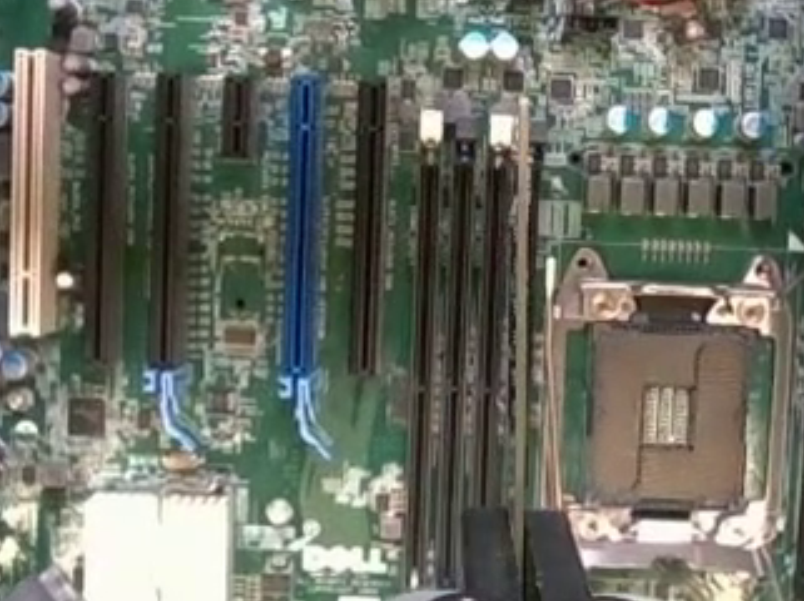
<question>Determine the physical width of the square metal CPU socket located at column 667, row 444. In mm, please. No need to be exact. Digits only.</question>
<answer>48</answer>
<question>Camera-to-square metal CPU socket located at column 667, row 444 range? In mm, please. No need to be exact. Digits only.</question>
<answer>309</answer>
